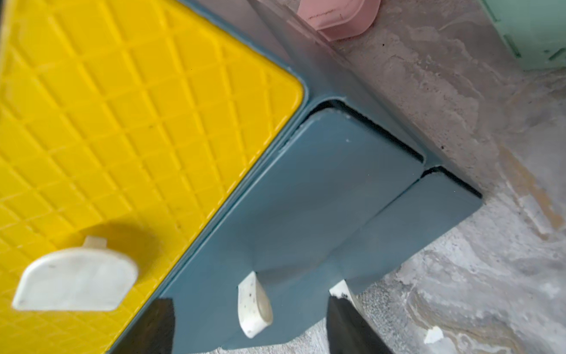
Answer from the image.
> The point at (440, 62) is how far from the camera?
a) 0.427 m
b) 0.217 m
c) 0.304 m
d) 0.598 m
b
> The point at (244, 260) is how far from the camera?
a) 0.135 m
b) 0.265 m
a
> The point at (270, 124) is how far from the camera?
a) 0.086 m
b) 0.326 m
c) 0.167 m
a
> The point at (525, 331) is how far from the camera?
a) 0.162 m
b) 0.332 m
a
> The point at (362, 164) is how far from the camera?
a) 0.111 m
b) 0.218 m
a
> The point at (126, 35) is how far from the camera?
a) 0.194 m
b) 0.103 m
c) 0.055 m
c
